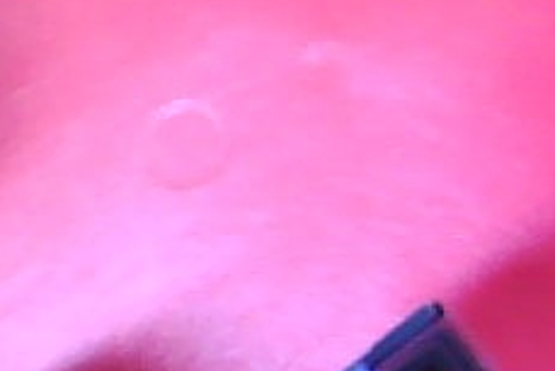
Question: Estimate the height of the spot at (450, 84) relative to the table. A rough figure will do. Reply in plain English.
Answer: It's 0 mm up.

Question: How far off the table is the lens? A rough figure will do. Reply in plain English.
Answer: It's 199 mm up.

